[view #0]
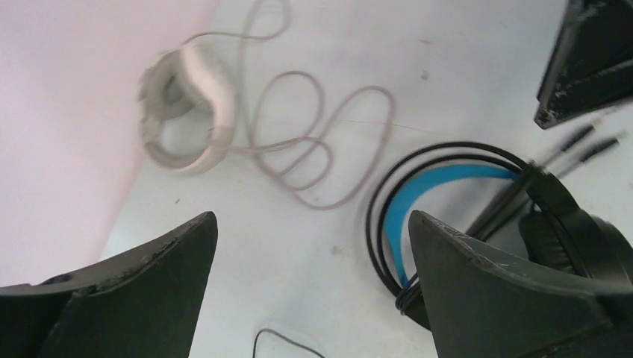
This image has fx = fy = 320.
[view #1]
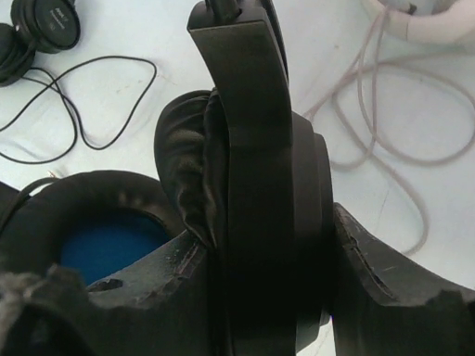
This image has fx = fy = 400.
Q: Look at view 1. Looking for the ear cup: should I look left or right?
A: left
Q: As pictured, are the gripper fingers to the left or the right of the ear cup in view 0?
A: left
